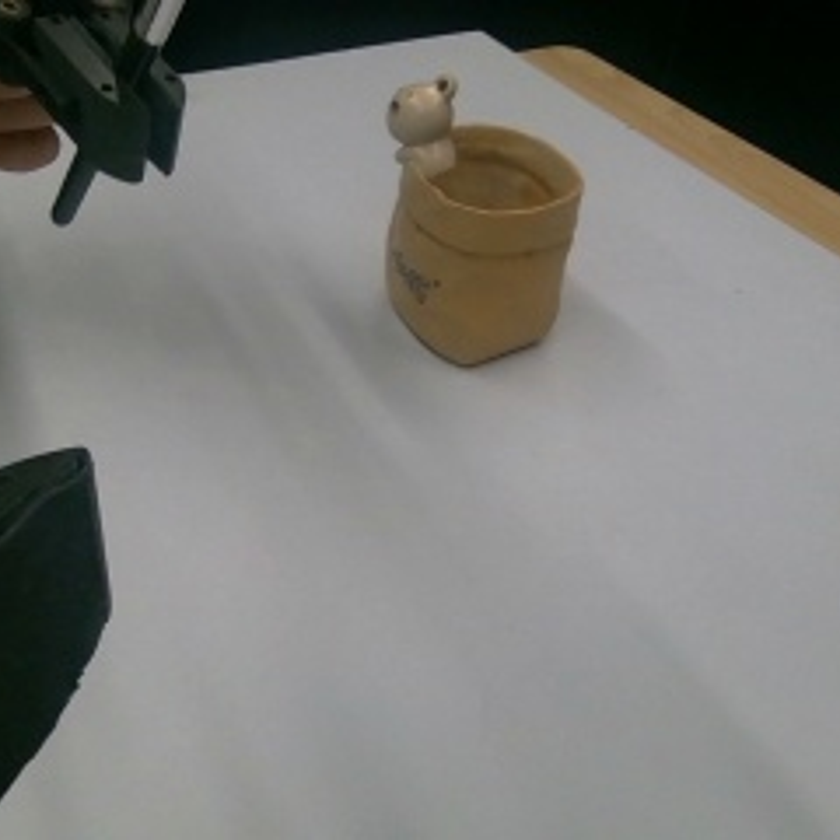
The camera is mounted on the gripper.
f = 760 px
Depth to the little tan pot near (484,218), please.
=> 286 mm
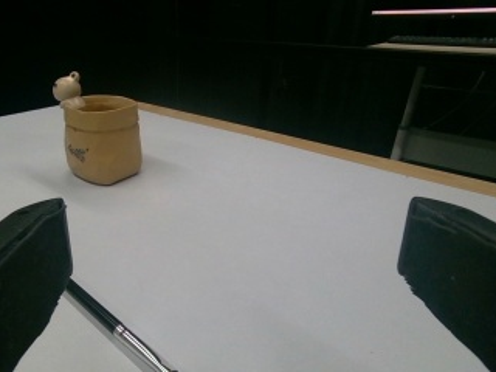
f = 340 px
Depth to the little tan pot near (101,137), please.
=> 327 mm
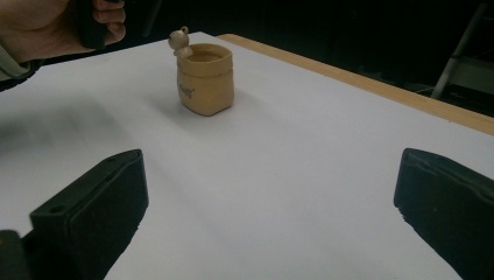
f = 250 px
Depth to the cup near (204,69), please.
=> 312 mm
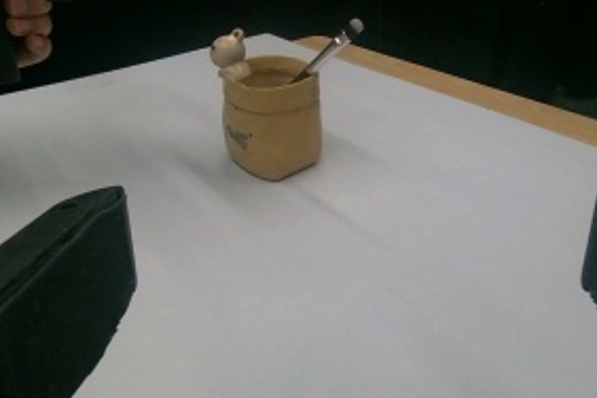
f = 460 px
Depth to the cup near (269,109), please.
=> 330 mm
